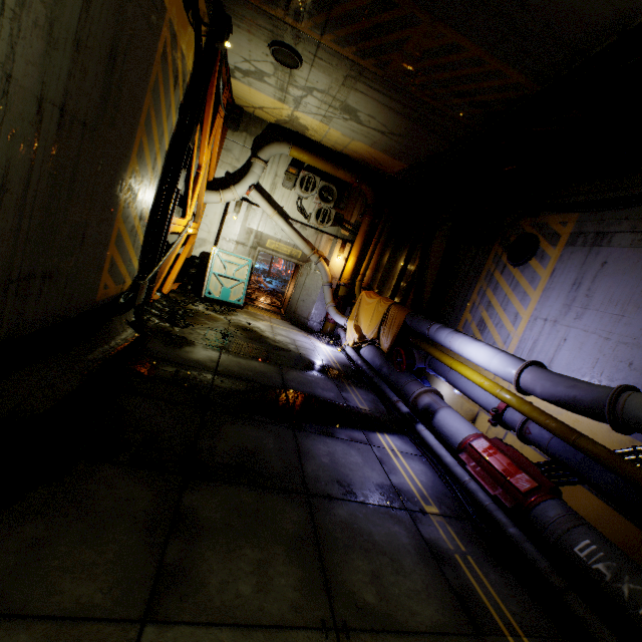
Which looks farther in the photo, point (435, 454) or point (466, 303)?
point (466, 303)

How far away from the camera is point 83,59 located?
320 centimetres

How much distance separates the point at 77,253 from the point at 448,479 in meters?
6.65

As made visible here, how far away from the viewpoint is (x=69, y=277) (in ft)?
13.8

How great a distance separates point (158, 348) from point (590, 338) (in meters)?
8.28

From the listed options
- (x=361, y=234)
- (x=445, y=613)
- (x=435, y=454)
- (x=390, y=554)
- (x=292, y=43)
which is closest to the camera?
(x=445, y=613)

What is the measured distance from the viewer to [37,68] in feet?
8.80

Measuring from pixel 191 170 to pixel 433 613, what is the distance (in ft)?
33.3

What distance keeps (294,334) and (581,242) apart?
28.5ft

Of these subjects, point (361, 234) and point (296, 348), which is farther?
point (361, 234)

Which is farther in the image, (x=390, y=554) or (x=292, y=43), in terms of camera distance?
(x=292, y=43)

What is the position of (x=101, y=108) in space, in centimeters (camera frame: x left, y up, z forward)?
(256, 248, 375)

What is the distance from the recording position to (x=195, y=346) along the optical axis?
7.50 metres

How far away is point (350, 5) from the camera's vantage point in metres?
5.63

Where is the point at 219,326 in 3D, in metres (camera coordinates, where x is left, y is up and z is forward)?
(3.08, -0.17, 9.70)

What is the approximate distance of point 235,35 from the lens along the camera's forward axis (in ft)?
25.2

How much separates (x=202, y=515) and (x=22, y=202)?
346 centimetres

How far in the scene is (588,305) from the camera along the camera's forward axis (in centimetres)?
597

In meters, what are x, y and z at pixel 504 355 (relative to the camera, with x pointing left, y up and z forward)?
(-3.41, -0.65, 5.98)

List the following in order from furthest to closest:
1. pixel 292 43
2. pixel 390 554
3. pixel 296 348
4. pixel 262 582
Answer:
1. pixel 296 348
2. pixel 292 43
3. pixel 390 554
4. pixel 262 582

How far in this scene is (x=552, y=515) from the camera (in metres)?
4.41

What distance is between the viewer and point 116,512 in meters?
2.97

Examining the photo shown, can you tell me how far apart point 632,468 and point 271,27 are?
32.6 ft
